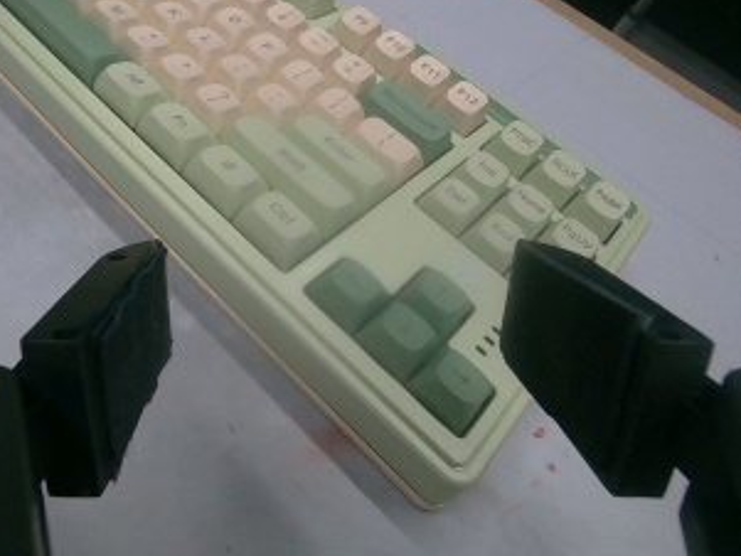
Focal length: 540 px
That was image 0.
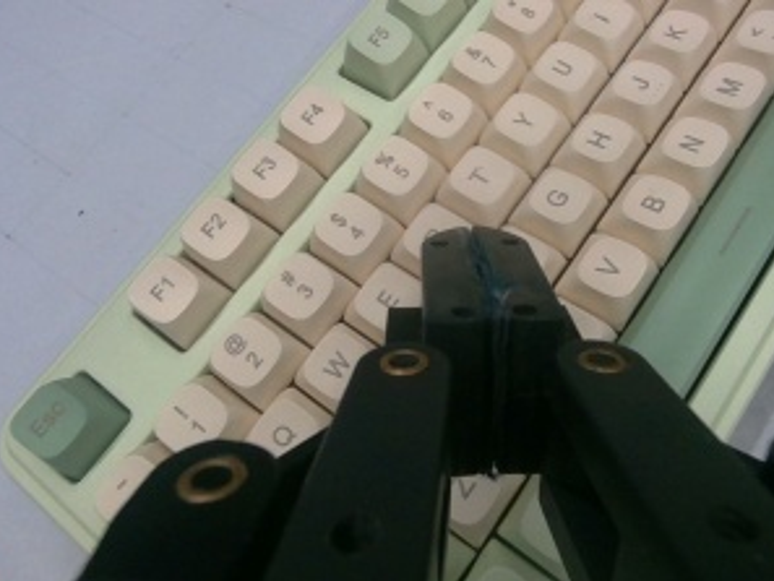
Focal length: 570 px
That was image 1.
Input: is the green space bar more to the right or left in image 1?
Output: right
